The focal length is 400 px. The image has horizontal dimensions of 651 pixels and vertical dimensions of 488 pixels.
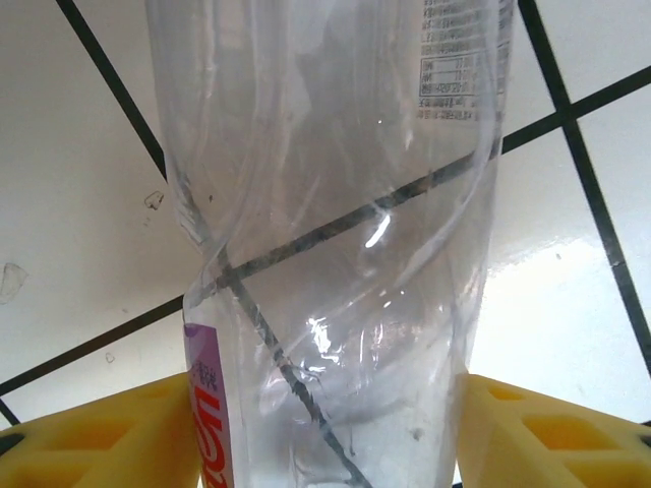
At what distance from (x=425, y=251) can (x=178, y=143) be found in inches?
2.89

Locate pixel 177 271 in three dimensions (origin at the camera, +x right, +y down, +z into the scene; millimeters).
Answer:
(-44, 8, 120)

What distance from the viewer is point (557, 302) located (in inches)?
4.49

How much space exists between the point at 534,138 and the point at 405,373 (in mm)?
72

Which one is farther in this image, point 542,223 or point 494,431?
point 542,223

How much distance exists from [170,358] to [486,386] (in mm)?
95

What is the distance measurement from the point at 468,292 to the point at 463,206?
0.03 meters

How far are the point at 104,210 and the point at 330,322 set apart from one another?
0.07 metres

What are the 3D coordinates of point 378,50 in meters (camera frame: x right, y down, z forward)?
(0.014, -0.048, 0.098)

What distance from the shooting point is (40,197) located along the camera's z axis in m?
0.12

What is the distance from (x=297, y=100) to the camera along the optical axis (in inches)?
4.06

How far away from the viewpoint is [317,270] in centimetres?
11.4

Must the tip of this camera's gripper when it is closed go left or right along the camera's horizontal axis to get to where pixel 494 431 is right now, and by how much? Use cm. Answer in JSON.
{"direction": "right", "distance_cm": 2.9}

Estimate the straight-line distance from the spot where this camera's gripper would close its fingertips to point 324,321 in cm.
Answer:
2.4

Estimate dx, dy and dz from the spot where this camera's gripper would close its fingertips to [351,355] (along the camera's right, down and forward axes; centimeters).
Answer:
(0.6, -0.3, 2.0)

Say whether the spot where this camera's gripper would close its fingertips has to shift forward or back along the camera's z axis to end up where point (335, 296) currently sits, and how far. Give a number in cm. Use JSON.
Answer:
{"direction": "forward", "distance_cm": 2.1}

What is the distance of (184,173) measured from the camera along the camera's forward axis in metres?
0.11

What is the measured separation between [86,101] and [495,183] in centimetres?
11.1

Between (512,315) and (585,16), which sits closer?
(585,16)

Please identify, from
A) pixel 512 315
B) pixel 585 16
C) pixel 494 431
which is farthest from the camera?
pixel 512 315

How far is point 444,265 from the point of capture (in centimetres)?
11.1

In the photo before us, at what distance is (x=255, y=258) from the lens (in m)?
0.12

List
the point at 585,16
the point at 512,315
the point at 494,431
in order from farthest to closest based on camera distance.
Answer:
the point at 512,315, the point at 585,16, the point at 494,431

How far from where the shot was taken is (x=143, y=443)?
0.06m

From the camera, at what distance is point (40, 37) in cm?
10.3

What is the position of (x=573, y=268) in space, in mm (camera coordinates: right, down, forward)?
(69, 6, 111)
